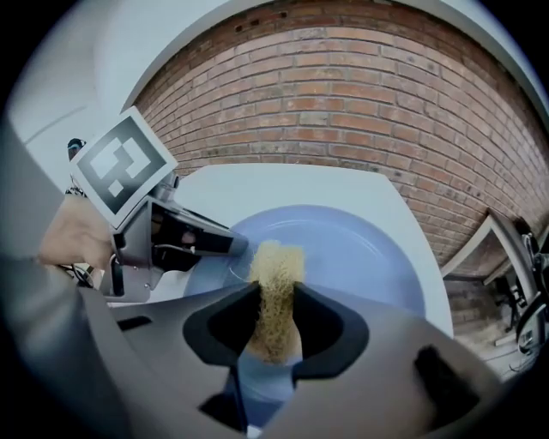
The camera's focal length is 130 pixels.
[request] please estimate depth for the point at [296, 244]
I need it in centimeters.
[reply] About 18.4 cm.
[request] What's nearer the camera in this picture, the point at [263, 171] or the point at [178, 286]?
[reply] The point at [178, 286].
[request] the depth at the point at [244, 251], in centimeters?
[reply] About 17.2 cm.
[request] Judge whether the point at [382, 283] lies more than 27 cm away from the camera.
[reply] No.
